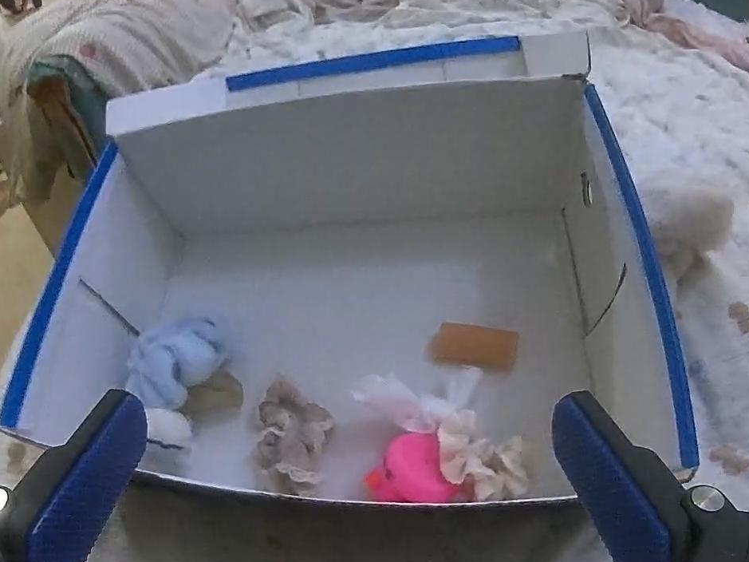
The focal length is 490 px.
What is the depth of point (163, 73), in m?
0.694
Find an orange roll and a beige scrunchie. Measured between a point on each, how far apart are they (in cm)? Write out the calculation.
Orange roll: at (475, 346), depth ≈ 30.1 cm
Beige scrunchie: at (293, 434), depth ≈ 28.8 cm
Gap across the image ≈ 12.6 cm
Depth gap = 30.1 − 28.8 = 1.3 cm
Total distance = √(gap across the image² + depth gap²) = √(12.6² + 1.3²) = 12.7 cm
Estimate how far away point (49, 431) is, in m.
0.241
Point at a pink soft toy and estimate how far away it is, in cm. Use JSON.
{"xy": [408, 469], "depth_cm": 23.9}
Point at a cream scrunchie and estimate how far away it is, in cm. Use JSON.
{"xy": [479, 458], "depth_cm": 23.8}
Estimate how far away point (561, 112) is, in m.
0.284
